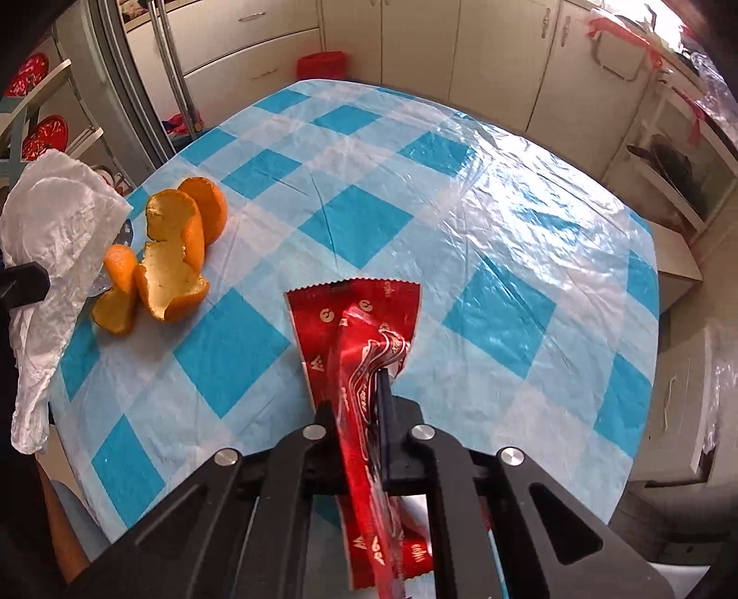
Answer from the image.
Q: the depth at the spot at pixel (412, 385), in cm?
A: 13.2 centimeters
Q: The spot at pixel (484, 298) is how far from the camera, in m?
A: 0.153 meters
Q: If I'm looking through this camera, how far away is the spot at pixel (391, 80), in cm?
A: 104.9 centimeters
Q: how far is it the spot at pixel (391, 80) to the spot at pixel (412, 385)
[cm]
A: 147.1 centimeters
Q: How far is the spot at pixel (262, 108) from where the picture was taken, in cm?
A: 27.2 centimeters
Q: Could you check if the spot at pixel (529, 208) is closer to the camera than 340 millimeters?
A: yes
